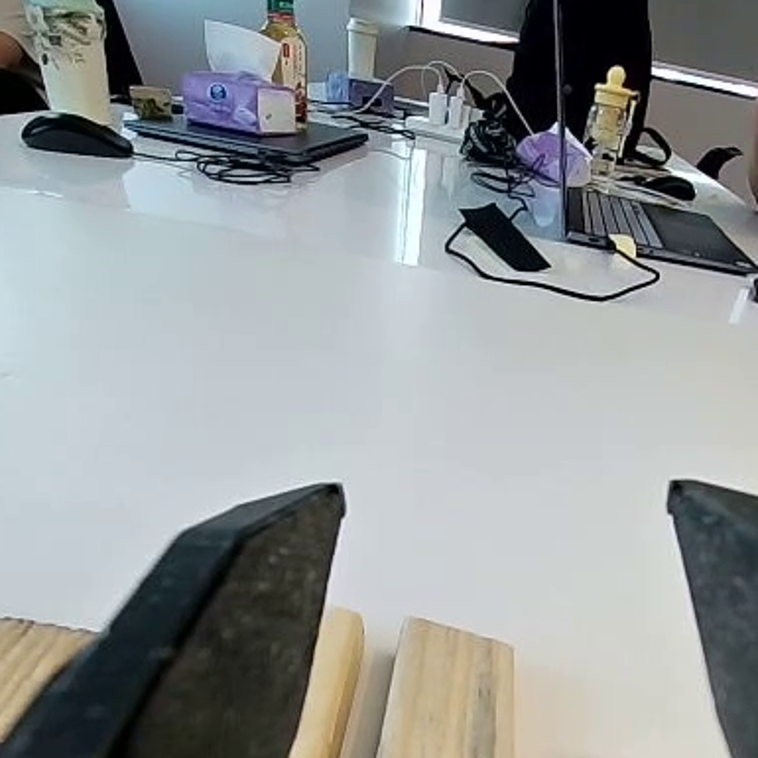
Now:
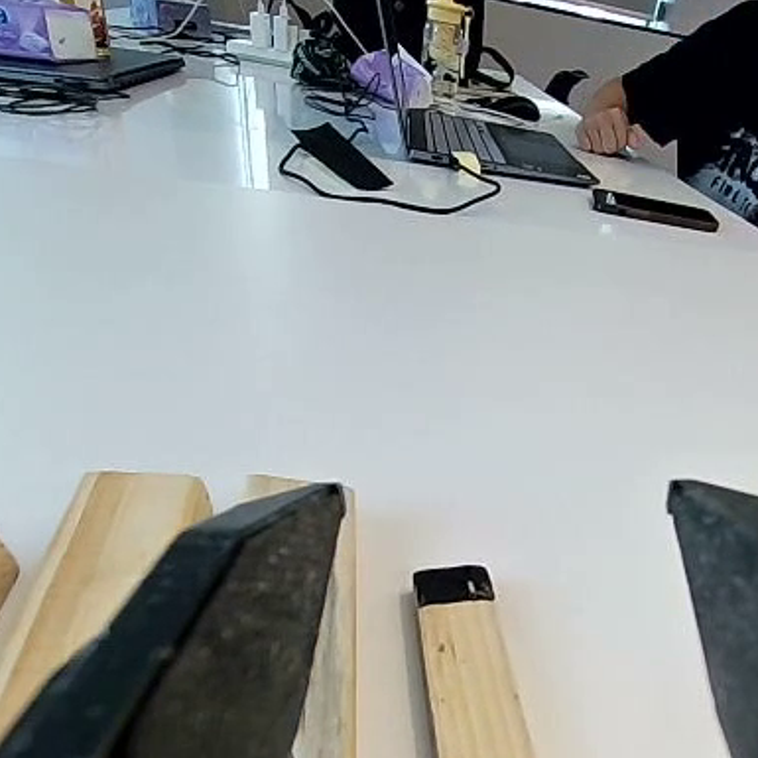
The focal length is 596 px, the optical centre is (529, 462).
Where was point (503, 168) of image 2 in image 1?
[659, 252]
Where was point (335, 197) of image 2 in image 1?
[494, 279]
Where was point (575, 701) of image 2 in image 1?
out of view
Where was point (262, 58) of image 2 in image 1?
[436, 133]
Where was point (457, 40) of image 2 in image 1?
[620, 122]
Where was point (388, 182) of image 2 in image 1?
[546, 264]
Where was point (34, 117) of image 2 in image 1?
[237, 185]
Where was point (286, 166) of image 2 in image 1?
[452, 245]
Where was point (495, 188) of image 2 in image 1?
[653, 275]
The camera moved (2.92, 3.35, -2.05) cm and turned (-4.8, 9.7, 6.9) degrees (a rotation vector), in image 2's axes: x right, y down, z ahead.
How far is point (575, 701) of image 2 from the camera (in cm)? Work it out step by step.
Match in image 1: out of view, so can't triangulate
Depth ≈ 17.5 cm
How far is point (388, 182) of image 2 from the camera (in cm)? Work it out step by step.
Match in image 1: (546, 264)
Lens distortion: small
With the camera's turn undone = (546, 264) rotated by (4.8, -9.7, -6.9) degrees = (415, 209)
Parallax in x = 415 − 388 = 27 px
Pixels from centre = 415 − 529 = -114 px
Depth = (focal length × move right − pixels from centre × move ahead) ÷ parallax = (596 × 2.92 − (-114) × (-2.05)) ÷ 27 = (1740.32 − 233.7) ÷ 27 = 1506.62 ÷ 27 = 55.8 cm
